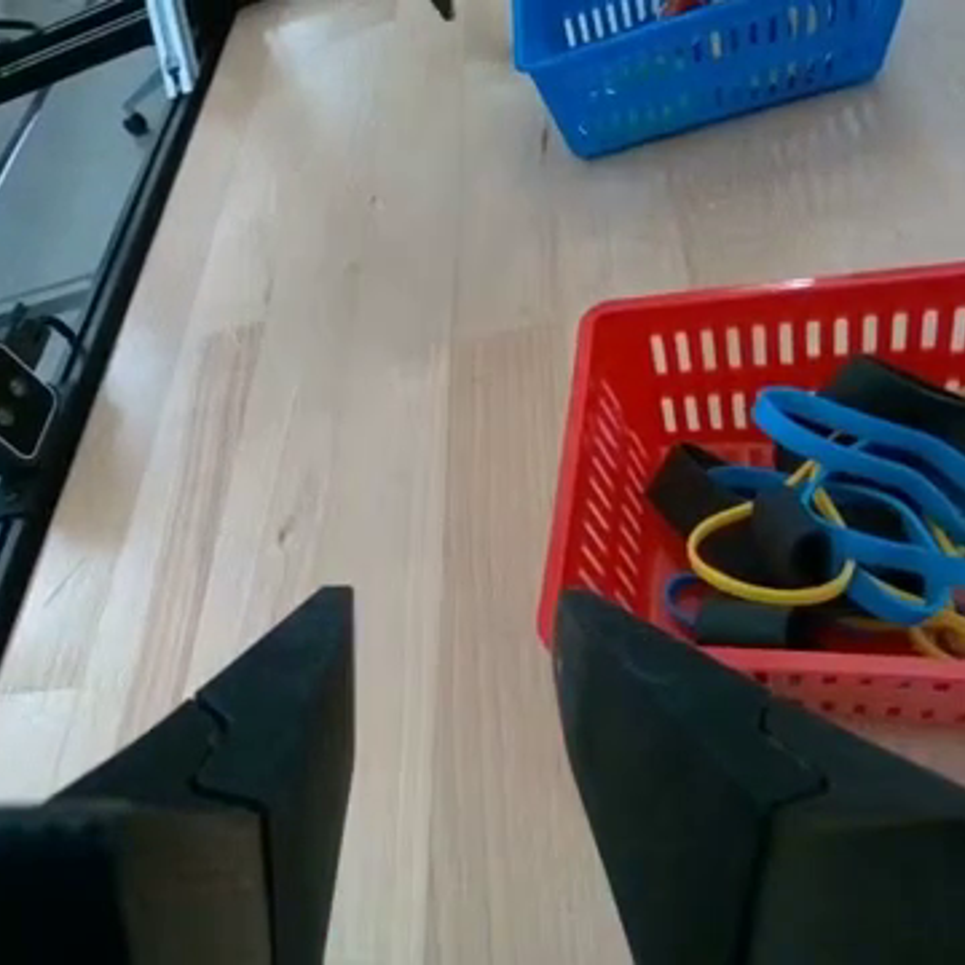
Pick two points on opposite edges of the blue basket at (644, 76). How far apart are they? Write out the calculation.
True span: about 13.7 cm
Edge pixels: (534, 79), (867, 79)
Apparent span = 867 - 534 = 333 px
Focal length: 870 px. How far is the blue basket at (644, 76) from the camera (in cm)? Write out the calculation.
Distance from the camera = focal length * true span / apparent span = 870 * 13.7 / 333 = 35.8 cm
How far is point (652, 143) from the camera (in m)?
0.384
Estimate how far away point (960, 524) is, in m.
0.213
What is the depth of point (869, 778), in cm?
6.2
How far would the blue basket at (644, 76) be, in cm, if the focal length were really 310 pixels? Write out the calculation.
Distance from the camera = focal length * true span / apparent span = 310 * 13.7 / 333 = 12.8 cm
